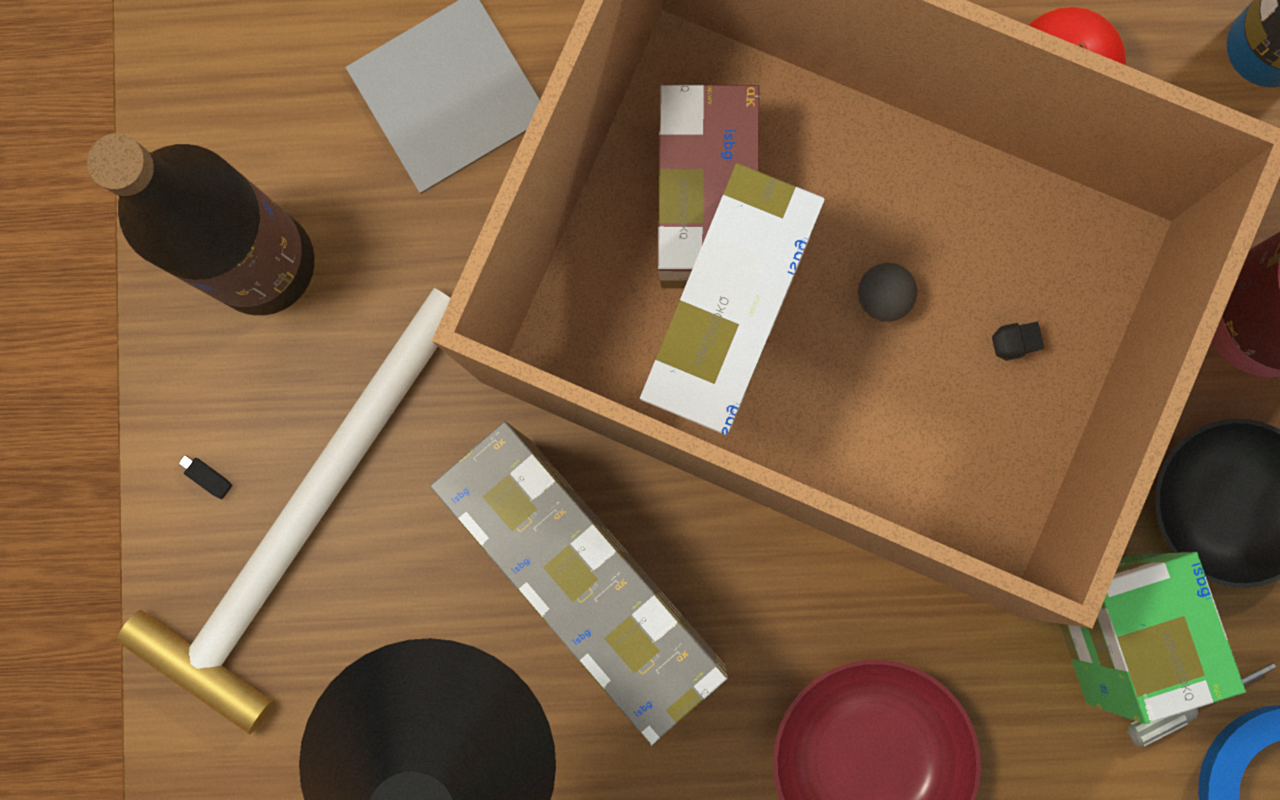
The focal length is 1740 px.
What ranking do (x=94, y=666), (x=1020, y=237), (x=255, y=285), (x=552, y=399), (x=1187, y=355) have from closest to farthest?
(x=1187, y=355)
(x=552, y=399)
(x=255, y=285)
(x=1020, y=237)
(x=94, y=666)

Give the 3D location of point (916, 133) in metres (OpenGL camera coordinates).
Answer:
(0.191, 0.185, -1.206)

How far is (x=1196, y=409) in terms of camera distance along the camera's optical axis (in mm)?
1183

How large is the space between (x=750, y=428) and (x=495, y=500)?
0.23 m

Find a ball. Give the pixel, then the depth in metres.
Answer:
(887, 292), 1.156 metres

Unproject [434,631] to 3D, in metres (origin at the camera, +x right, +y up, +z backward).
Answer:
(-0.140, -0.158, -1.188)

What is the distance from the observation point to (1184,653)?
1.01 meters

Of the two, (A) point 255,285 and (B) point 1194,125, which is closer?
(B) point 1194,125

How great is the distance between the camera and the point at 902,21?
104.0 centimetres

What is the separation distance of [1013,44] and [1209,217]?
7.00 inches

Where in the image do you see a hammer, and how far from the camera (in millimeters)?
(283,541), 1172 millimeters

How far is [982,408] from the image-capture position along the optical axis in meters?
1.19

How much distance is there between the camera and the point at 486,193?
121.6 centimetres

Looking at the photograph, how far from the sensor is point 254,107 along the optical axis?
1.23 m

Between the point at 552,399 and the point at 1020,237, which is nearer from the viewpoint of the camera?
the point at 552,399

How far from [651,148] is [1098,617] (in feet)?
1.44

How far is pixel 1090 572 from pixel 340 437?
504mm

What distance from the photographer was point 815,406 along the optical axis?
1.19 meters

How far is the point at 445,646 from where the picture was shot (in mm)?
867
